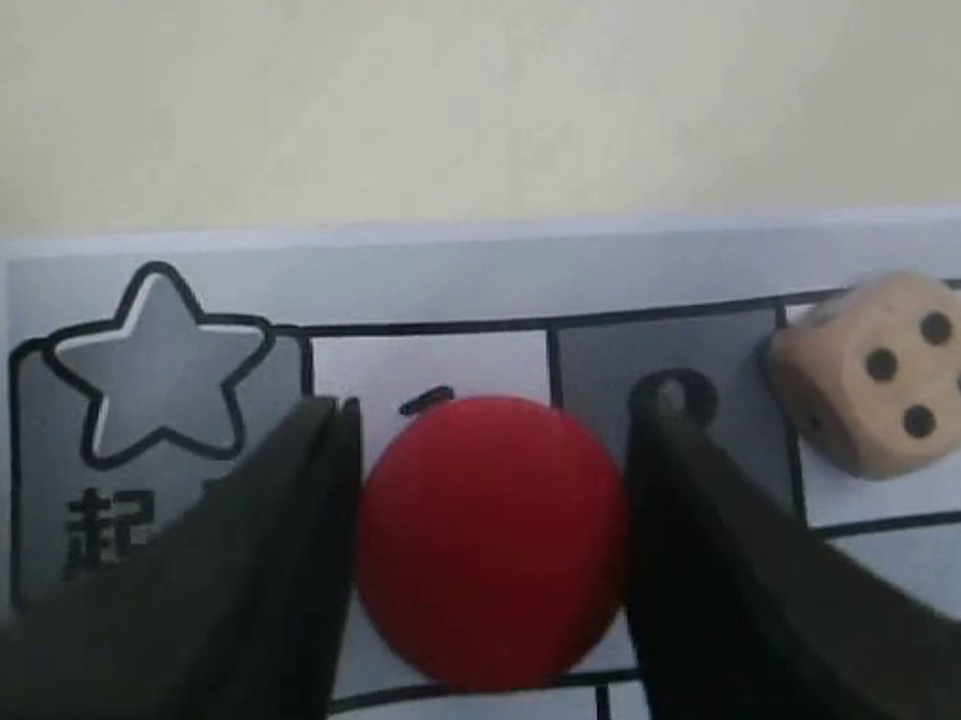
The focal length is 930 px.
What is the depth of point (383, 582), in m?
0.11
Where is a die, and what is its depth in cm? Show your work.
Position in the image: (886, 376)
Opposite edges: (843, 296), (936, 459)
Size in pixels = √((936 - 843)² + (459 - 296)²) = 188 px
Real size ≈ 3.0 cm
Distance = focal length · real size / size in pixels = 930 · 3.0 / 188 = 14.8 cm
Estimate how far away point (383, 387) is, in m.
0.18
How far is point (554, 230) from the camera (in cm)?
18.2
